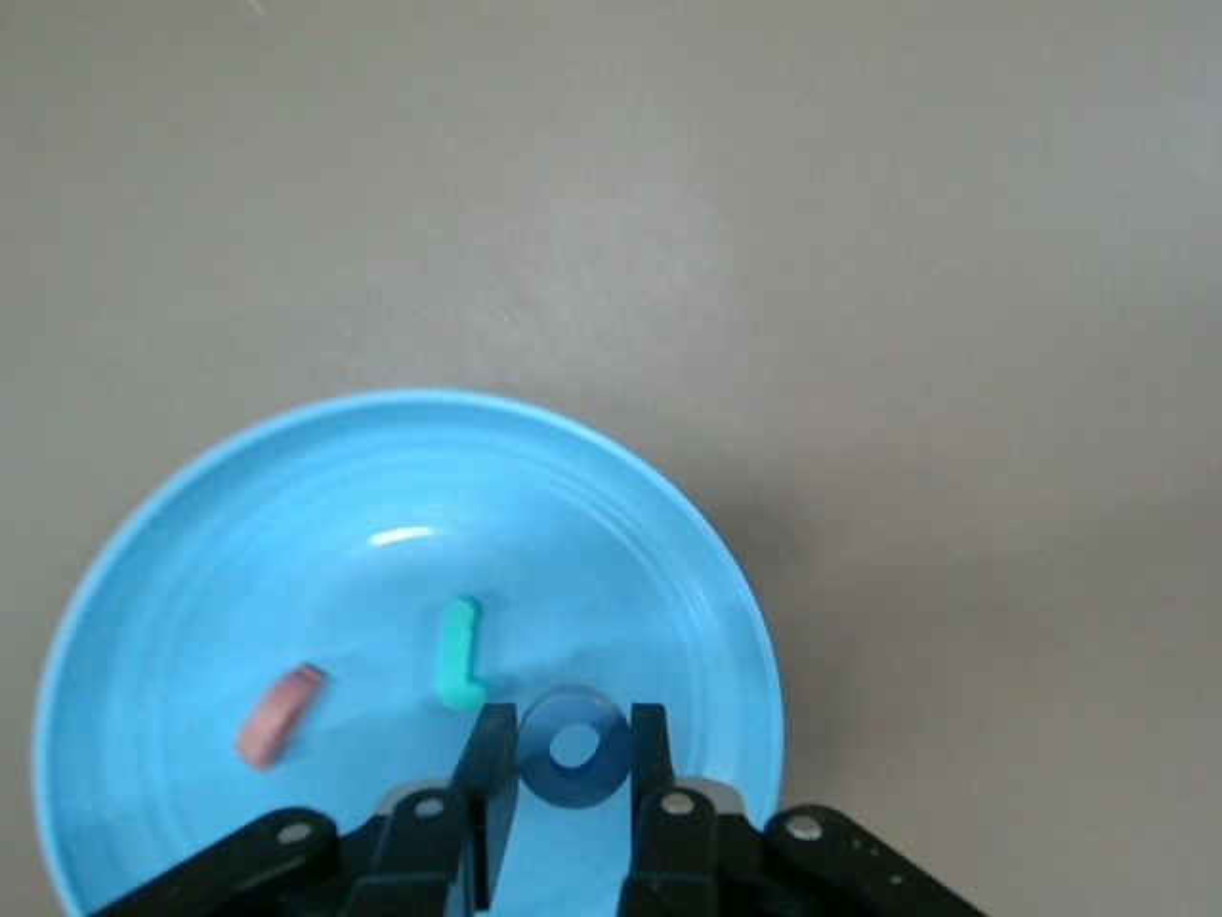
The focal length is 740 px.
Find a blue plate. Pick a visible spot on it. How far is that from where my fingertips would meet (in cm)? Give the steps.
Where the fingertips would meet: at (570, 746), depth ≈ 16.4 cm
Blue plate: at (316, 539), depth ≈ 21.3 cm
Forward = object depth − fingertip depth = 21.3 − 16.4 = 4.9 cm
Right of the fingertips ≈ -7.6 cm
Down from the fingertips ≈ -4.1 cm
Straight-line distance = √(forward² + right² + down²) = √(4.9² + (-7.6)² + (-4.1)²) = 9.9 cm
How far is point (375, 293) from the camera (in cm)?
21.8
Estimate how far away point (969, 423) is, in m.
0.240
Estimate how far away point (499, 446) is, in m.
0.211
